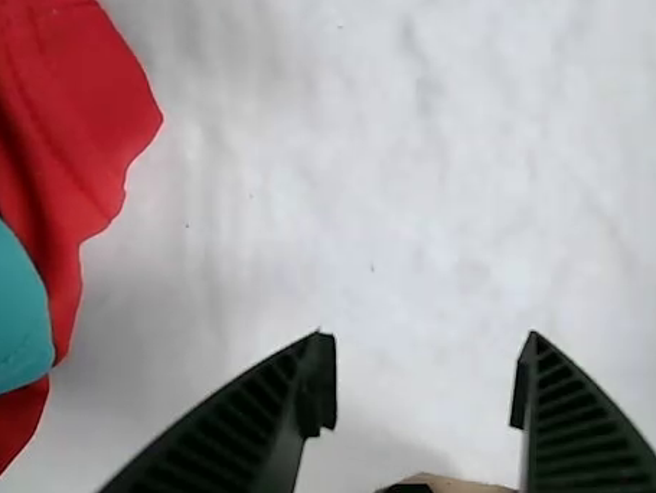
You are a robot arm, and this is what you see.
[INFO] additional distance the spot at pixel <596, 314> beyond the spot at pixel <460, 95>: 44 mm
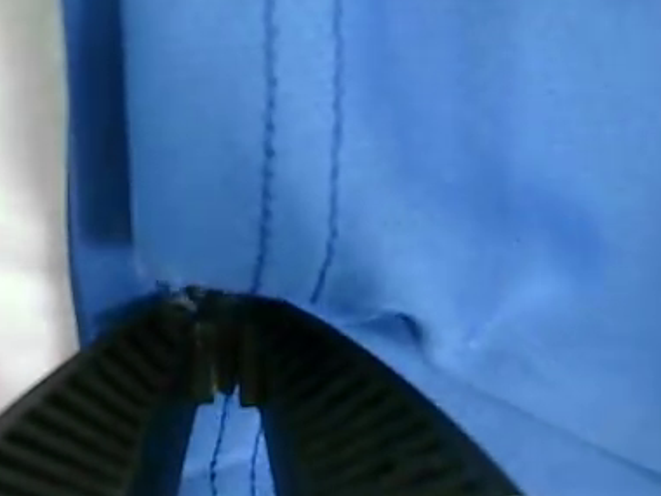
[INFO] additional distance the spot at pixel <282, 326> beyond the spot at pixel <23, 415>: 24 mm
